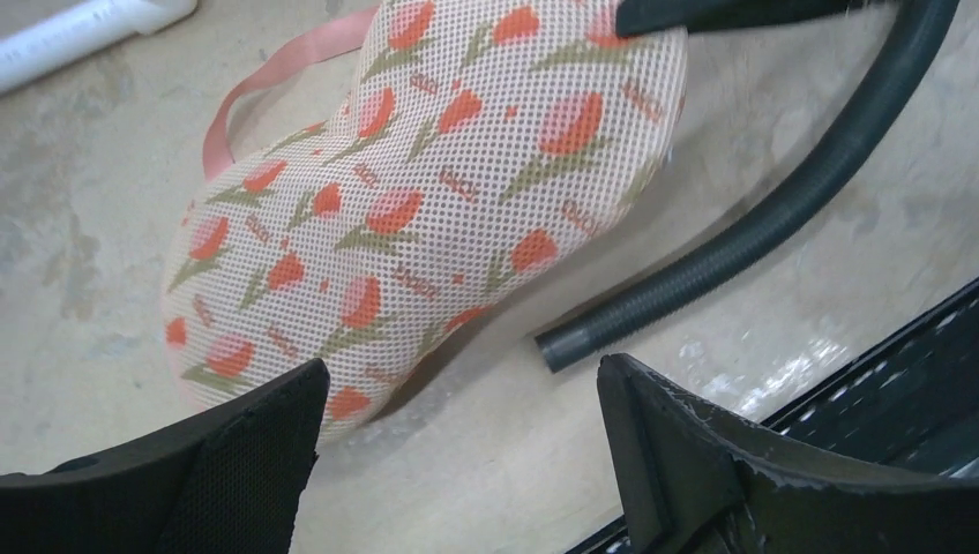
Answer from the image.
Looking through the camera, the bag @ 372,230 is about 227 mm away.
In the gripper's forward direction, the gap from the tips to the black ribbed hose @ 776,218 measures 116 mm.
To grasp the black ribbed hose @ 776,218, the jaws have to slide right.
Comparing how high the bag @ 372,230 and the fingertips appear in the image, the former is higher.
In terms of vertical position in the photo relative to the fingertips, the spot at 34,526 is further down.
